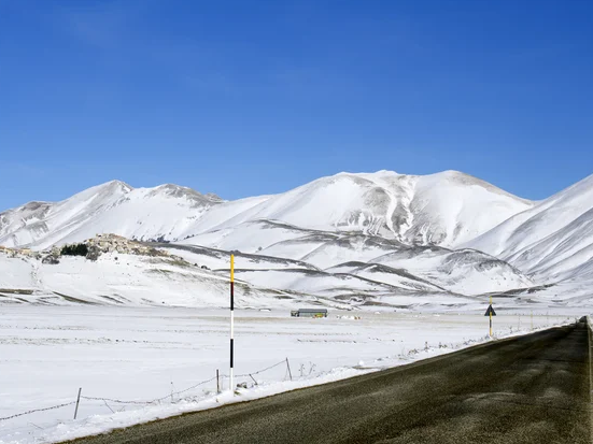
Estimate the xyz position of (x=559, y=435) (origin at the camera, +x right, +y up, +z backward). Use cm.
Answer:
(479, -391, -1264)

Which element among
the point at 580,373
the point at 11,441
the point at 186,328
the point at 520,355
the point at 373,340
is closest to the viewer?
the point at 11,441

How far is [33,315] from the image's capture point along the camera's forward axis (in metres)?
76.8

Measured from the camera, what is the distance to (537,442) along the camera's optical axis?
12.0 metres

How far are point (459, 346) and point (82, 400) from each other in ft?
88.6

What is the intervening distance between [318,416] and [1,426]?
6926 millimetres

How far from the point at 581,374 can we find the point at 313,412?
13.8 m

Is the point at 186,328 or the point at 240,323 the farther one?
the point at 240,323

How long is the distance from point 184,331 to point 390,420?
45.9 m

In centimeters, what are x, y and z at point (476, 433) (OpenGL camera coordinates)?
(328, -387, -1265)

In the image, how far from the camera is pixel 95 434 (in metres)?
12.5

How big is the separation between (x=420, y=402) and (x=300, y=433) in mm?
4957

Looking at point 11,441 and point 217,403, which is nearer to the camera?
point 11,441

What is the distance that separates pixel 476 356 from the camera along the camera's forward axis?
32.4 metres

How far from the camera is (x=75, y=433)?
12578 millimetres

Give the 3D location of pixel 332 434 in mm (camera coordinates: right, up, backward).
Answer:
(631, -3782, -12346)

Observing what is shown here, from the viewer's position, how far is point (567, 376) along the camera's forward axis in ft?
77.1

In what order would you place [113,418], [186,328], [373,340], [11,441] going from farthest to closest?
1. [186,328]
2. [373,340]
3. [113,418]
4. [11,441]

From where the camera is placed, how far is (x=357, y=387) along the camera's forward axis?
63.5 ft

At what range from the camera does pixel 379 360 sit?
2961 cm

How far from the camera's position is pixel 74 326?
6120 centimetres

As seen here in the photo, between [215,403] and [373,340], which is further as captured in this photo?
[373,340]

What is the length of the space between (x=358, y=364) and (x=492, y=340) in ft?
82.9
